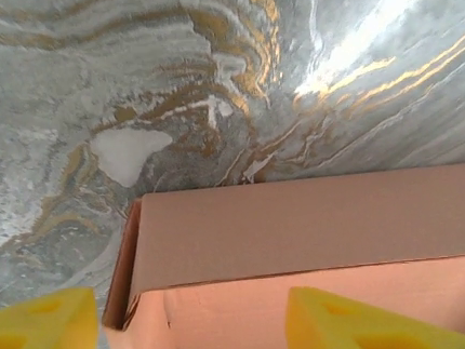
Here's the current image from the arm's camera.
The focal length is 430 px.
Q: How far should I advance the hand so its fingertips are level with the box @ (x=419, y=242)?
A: 0.3 inches
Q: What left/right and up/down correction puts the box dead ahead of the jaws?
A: right 2.0 inches and up 0.5 inches
